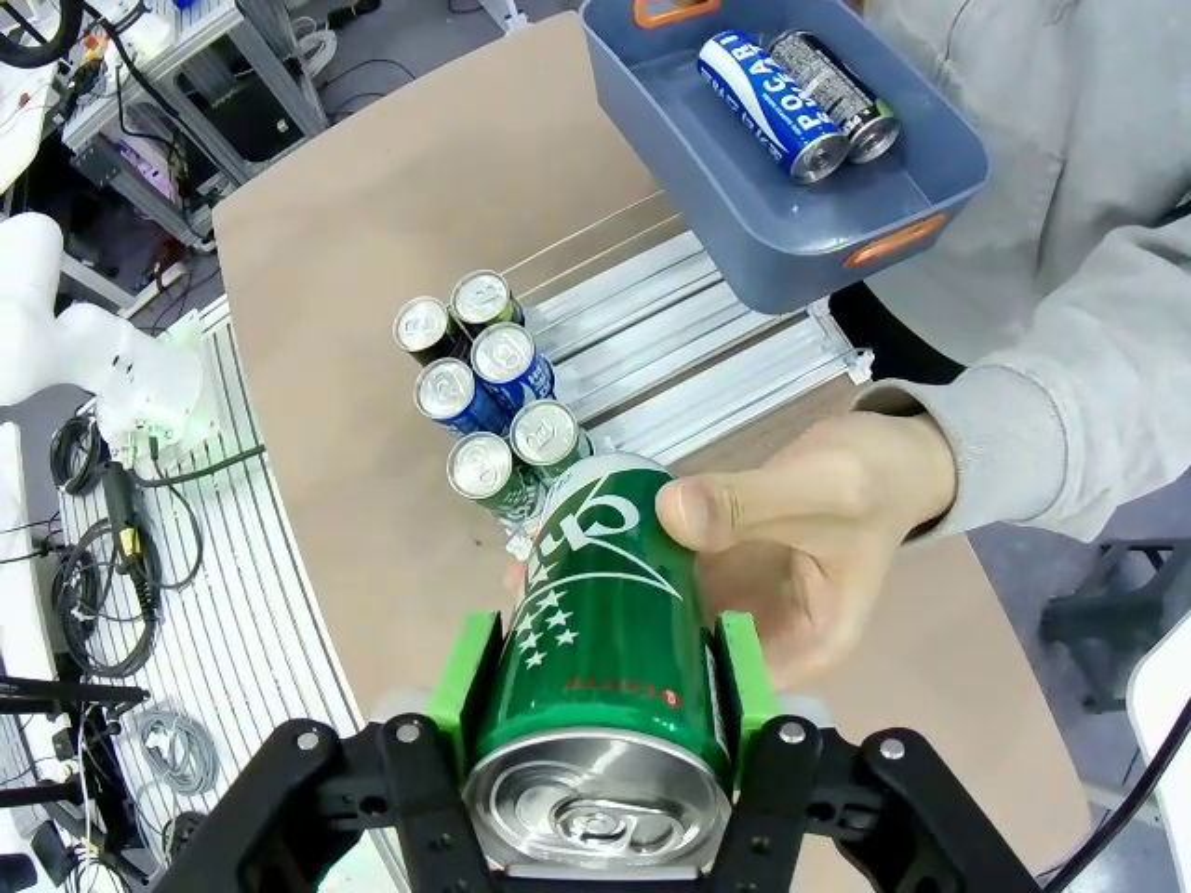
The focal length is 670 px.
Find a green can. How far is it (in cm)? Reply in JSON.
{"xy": [602, 771], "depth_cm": 9.8}
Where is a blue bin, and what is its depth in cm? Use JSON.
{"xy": [927, 172], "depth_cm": 40.5}
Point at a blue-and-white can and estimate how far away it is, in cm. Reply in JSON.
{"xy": [791, 125], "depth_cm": 40.2}
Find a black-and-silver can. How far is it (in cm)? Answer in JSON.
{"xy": [869, 125], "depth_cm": 39.7}
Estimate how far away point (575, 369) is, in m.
0.653
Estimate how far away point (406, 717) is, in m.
0.103
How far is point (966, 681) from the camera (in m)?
0.530
